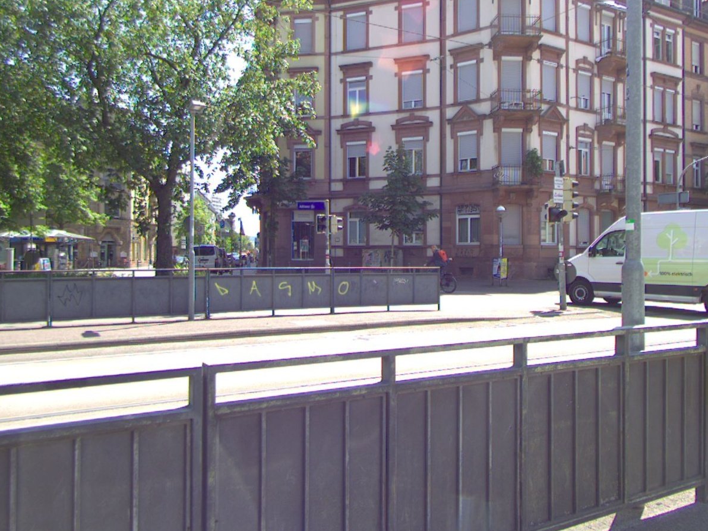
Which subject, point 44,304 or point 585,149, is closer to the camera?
point 44,304

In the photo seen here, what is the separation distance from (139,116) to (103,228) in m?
49.0

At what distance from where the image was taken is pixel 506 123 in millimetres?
30176

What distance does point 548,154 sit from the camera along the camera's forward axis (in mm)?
31324

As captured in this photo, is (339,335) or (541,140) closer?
(339,335)

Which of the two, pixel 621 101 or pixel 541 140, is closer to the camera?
pixel 621 101

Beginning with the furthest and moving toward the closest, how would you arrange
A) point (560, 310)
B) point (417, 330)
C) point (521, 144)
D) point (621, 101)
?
1. point (521, 144)
2. point (560, 310)
3. point (417, 330)
4. point (621, 101)

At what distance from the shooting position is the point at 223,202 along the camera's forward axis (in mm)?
30244

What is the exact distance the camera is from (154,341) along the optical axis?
9.15 meters

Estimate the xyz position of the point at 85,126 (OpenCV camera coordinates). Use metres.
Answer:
(-8.26, -4.12, 17.71)

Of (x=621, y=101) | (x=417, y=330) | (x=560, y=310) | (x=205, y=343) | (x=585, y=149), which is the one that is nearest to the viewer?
(x=621, y=101)

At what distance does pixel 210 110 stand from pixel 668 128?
1184 inches

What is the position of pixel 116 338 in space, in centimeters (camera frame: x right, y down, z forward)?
(-369, 110, 907)

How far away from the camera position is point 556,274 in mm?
15450

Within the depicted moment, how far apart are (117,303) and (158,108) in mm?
11918

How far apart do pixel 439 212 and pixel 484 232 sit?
2770mm

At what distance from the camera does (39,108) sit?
18845 millimetres

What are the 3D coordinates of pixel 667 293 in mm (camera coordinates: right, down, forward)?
(7980, 674, 15092)

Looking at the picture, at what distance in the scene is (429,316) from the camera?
12201 mm

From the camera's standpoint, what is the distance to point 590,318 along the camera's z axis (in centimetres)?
1288

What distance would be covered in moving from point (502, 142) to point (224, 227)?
15.4 meters

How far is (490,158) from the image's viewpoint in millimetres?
30126

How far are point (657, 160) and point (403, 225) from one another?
61.6 ft
